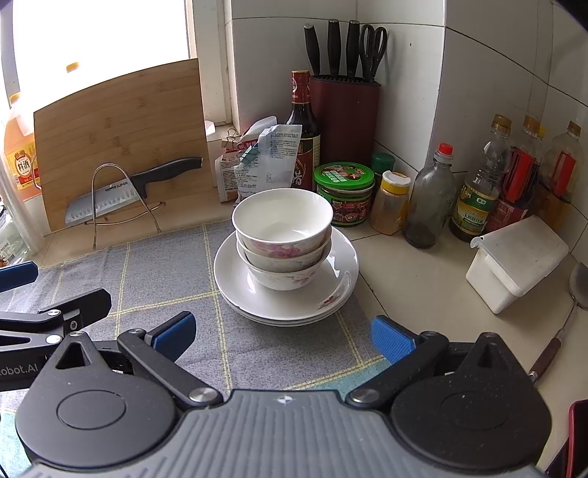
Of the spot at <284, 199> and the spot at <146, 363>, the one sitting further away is the spot at <284, 199>.
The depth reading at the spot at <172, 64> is 37.2 centimeters.
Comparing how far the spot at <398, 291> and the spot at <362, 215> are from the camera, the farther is the spot at <362, 215>.
